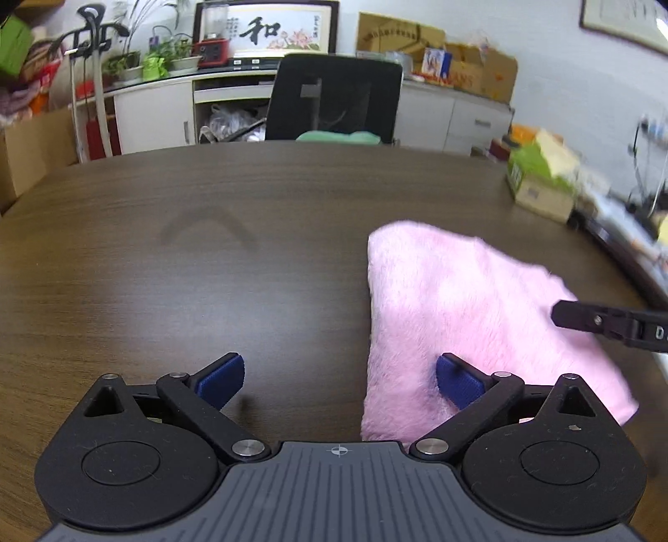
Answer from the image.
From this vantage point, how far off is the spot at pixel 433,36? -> 56.2 inches
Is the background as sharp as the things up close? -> No, it's slightly blurry
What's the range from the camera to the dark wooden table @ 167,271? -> 8.3 inches
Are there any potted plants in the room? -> Yes, there are potted plants on top of the white cabinet at the back.
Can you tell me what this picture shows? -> A black gripper with blue-tipped fingers is in front of a fluffy pink cloth on a dark wooden table, with a black chair, white cabinets, plants and boxes behind it.
